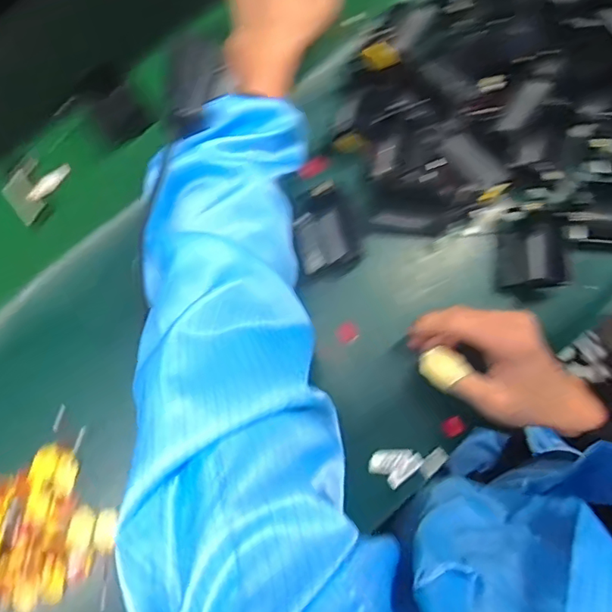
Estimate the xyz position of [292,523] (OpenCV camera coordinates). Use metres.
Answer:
(-0.006, 0.095, 0.234)

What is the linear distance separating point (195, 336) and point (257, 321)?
0.05 meters

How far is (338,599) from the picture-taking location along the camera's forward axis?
0.693 feet

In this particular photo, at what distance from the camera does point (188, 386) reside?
0.27m

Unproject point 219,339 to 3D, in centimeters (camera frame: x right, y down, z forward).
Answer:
(-5.0, 1.9, 30.3)

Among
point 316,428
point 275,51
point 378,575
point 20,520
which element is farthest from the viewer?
point 20,520

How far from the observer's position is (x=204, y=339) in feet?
0.97

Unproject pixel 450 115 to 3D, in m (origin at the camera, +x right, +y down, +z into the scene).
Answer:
(0.131, -0.174, 0.467)

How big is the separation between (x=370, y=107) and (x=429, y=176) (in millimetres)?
87

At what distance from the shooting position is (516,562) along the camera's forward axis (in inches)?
10.50

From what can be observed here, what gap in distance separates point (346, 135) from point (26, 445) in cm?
39.6

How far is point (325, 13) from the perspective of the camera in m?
0.44

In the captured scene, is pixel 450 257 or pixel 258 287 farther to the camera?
pixel 450 257

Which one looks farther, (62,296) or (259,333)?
(62,296)

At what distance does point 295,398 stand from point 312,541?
2.73 inches

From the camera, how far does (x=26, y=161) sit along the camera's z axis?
0.51 metres

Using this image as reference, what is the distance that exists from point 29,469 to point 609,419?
1.555 ft

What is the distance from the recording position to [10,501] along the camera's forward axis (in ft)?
1.48

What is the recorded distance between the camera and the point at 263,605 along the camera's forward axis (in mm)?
208

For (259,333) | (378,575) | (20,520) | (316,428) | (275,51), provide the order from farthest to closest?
(20,520)
(275,51)
(259,333)
(316,428)
(378,575)

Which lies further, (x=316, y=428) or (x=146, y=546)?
(x=316, y=428)

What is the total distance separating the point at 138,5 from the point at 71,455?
560 mm

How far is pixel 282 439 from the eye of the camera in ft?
0.88
